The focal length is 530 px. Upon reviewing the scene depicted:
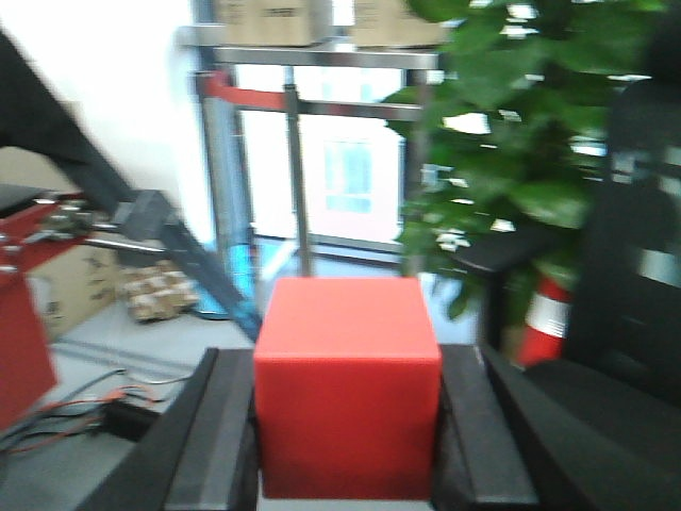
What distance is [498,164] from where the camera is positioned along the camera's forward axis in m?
1.179

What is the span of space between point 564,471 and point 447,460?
0.030m

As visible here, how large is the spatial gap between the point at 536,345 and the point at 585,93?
1.879 ft

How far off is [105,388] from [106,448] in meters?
0.265

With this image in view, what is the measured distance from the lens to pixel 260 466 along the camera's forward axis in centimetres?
9.7

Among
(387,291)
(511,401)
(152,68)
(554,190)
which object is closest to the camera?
(511,401)

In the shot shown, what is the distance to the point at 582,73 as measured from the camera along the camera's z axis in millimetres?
1103

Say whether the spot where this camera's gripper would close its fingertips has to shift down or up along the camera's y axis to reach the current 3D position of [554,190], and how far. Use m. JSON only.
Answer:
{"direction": "up", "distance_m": 0.125}

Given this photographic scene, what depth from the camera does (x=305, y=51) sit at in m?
1.476

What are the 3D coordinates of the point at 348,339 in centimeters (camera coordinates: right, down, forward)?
(0.1, 1.8, 9.0)

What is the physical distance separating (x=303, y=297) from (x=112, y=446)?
1503mm

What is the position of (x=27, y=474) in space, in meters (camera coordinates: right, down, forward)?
(-0.774, 0.585, 1.296)

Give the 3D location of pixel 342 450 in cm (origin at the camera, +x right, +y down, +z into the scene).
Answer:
(0.0, 3.8, 9.3)

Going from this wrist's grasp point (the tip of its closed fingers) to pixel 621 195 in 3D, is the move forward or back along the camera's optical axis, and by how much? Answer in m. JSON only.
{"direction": "forward", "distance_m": 0.761}

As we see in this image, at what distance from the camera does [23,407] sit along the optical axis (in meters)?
0.986

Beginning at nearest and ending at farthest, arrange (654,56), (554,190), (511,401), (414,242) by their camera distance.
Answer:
(511,401) → (654,56) → (554,190) → (414,242)

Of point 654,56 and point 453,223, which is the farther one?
point 453,223

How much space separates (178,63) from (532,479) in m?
2.036

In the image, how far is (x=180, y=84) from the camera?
193.1 cm

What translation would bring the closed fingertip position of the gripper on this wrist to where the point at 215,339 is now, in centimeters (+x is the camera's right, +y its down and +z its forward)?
(-44.3, 32.9, 171.7)

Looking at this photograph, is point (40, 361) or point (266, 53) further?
point (266, 53)

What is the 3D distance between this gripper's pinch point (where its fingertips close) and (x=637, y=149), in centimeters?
89.7

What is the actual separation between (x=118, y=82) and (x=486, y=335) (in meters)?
1.559

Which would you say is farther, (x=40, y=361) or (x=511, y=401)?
(x=40, y=361)

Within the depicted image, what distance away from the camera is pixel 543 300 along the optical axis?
4.017 ft

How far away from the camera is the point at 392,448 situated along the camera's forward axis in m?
0.092

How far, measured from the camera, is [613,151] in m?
0.884
